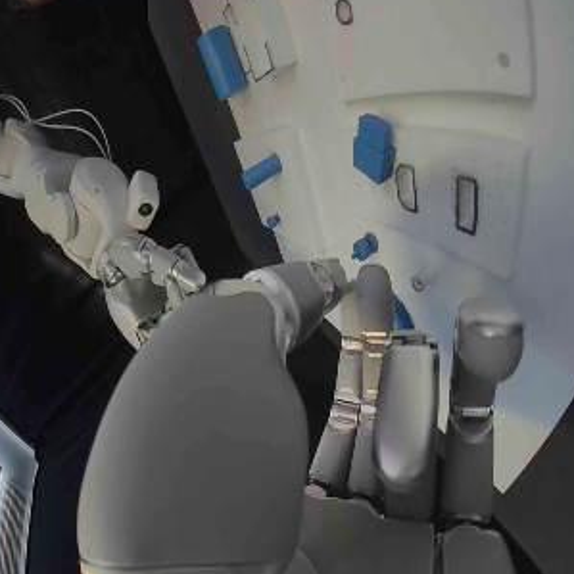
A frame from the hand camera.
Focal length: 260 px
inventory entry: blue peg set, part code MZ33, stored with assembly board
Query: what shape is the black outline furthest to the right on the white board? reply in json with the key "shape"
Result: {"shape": "rectangle"}
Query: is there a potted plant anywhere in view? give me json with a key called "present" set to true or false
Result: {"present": false}
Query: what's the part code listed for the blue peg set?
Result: the part code listed is MZ33.
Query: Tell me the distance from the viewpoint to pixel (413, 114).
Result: About 0.119 metres.
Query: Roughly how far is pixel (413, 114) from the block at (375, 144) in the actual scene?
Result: About 0.025 metres.
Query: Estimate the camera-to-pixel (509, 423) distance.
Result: About 0.126 metres.
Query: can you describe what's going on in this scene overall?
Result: a grey robotic hand is in the foreground, reaching over a white board with several blue pieces and some black outlines on it. another pale robotic arm and hand is visible on the left against a dark background.
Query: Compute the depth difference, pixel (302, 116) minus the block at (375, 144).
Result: About 0.078 metres.
